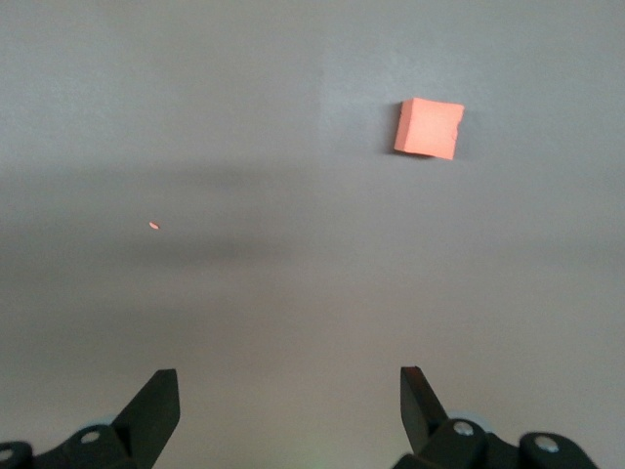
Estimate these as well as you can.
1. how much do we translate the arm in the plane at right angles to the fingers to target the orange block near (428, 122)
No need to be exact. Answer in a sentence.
Move 15 centimeters right and 16 centimeters up to align with the orange block near (428, 122).
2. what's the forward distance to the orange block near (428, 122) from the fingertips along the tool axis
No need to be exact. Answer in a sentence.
I'd say 30 centimeters.
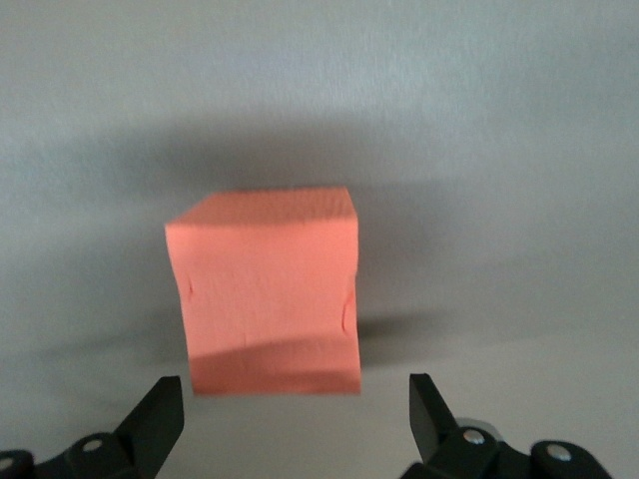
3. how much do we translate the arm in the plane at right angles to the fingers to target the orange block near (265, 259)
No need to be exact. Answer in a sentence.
Move 1 centimeter left and 6 centimeters up to align with the orange block near (265, 259).
